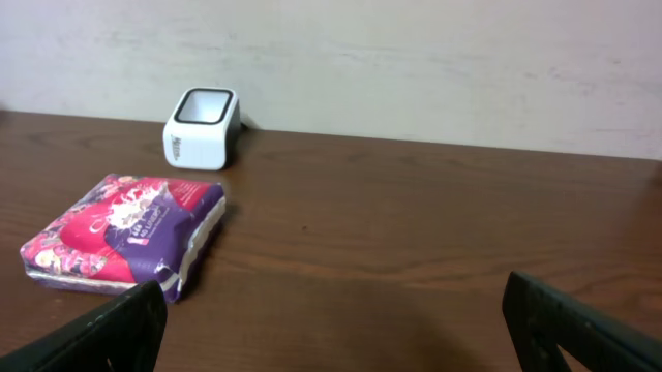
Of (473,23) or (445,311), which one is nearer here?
(445,311)

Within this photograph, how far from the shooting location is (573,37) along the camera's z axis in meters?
0.49

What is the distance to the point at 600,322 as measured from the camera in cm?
6.5

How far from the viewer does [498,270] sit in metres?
0.34

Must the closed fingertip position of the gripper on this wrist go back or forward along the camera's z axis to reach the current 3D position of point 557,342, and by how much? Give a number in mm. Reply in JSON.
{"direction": "back", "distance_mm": 19}

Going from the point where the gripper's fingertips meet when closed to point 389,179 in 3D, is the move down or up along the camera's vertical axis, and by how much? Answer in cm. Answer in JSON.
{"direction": "up", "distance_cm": 4.3}

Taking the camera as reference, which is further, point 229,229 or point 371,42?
point 371,42

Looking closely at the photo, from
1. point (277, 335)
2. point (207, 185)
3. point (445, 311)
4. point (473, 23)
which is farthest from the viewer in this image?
point (473, 23)

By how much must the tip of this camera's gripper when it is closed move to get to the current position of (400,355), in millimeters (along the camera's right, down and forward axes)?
(56, 96, 160)

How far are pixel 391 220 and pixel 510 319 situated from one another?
0.31m

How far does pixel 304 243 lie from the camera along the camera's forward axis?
1.181ft

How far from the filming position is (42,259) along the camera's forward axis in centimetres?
26.3

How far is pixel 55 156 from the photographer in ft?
1.61

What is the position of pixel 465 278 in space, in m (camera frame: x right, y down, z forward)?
(0.135, 0.092, 0.326)

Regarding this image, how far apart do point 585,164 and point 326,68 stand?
459 mm

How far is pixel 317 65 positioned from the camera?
546 mm

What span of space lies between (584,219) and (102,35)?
766mm

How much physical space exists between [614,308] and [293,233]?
12.31 inches

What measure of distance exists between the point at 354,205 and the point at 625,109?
49.2cm

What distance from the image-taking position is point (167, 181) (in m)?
0.34

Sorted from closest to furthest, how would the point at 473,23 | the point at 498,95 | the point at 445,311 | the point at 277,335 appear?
1. the point at 277,335
2. the point at 445,311
3. the point at 473,23
4. the point at 498,95

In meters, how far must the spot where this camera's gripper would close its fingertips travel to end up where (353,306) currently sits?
0.21

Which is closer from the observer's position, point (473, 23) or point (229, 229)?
point (229, 229)

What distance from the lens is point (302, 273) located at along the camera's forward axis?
12.73 inches

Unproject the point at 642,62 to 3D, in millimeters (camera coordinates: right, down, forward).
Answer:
(478, -186, 506)

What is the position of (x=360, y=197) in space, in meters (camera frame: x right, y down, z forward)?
(0.042, 0.017, 0.437)

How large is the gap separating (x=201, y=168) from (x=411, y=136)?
356 millimetres
